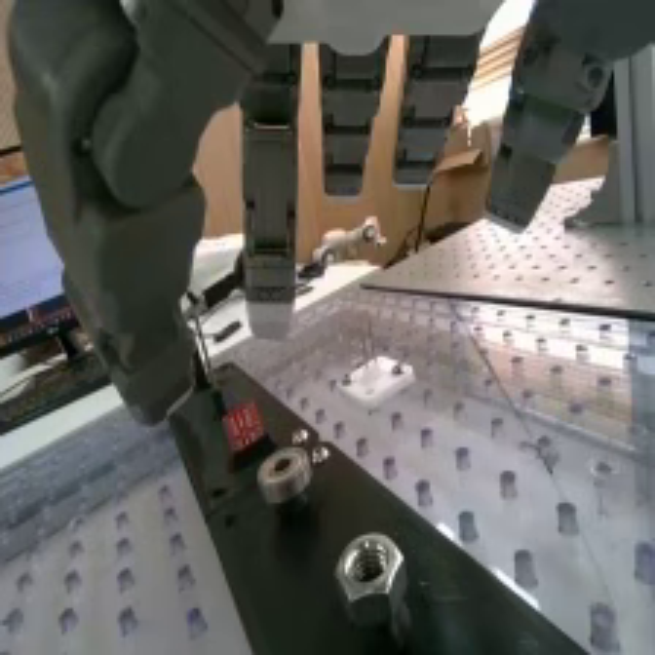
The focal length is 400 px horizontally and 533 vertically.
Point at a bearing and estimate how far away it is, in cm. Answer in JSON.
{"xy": [288, 475], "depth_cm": 16.6}
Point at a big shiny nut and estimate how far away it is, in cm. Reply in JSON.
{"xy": [369, 562], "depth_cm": 12.0}
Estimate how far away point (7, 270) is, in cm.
85.0
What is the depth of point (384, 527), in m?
0.151
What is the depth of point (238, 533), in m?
0.175
